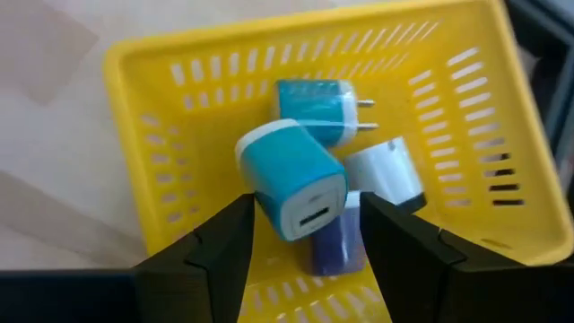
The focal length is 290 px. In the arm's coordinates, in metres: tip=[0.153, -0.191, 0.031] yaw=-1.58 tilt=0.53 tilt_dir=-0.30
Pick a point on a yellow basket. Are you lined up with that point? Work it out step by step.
Yellow basket: pixel (423, 53)
Spot straight below the gripper: (313, 208)
Gap right in the image ≈ 0.066 m
Gap up in the image ≈ 0.080 m
Image right, in the arm's axes = (cos(yaw), sin(yaw)) = (cos(-1.58), sin(-1.58)) = (-0.009, -1.000)
Image up, in the arm's axes = (-sin(yaw), cos(yaw)) = (1.000, -0.009)
Move = gap right * image right + gap up * image up = 0.066 * (-0.009, -1.000) + 0.080 * (1.000, -0.009) = (0.079, -0.067) m
New position = tip + move = (0.153, -0.191) + (0.079, -0.067) = (0.232, -0.258) m
Length of the move = sqrt(0.079^2 + (-0.067)^2) = 0.104 m
Lined up (within 0.02 m)? 0.104 >= 0.02, so no
